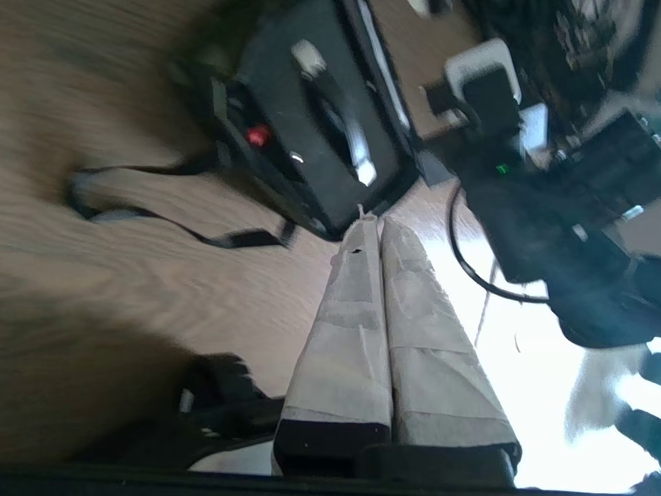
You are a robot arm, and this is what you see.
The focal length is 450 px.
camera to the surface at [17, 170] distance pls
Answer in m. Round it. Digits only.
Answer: 0.50
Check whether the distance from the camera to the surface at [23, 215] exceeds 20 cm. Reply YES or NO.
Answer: YES.
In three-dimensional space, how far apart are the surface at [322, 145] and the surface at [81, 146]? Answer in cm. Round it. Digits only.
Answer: 29
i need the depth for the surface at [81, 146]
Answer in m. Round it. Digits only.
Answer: 0.53
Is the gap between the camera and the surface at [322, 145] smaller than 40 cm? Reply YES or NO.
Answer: NO.
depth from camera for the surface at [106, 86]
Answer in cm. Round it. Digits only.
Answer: 54
